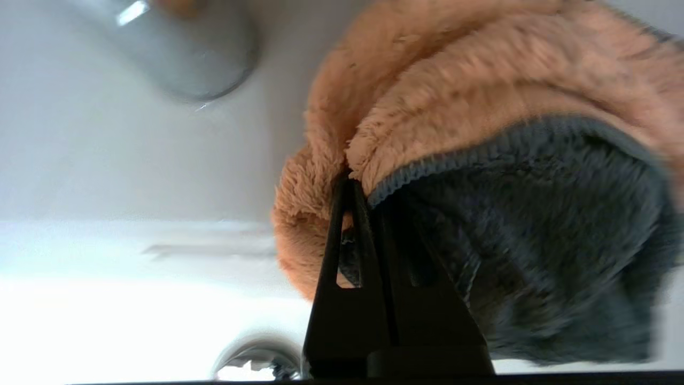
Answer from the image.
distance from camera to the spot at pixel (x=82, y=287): 24.7 cm
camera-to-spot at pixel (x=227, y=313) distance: 25.0 cm
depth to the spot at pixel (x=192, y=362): 24.7 cm
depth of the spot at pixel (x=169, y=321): 25.0 cm
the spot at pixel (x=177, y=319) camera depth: 25.0 cm
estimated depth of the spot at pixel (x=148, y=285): 25.0 cm
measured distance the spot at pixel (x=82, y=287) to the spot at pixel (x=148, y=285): 4.7 cm
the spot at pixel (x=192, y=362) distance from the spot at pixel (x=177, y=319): 3.3 cm
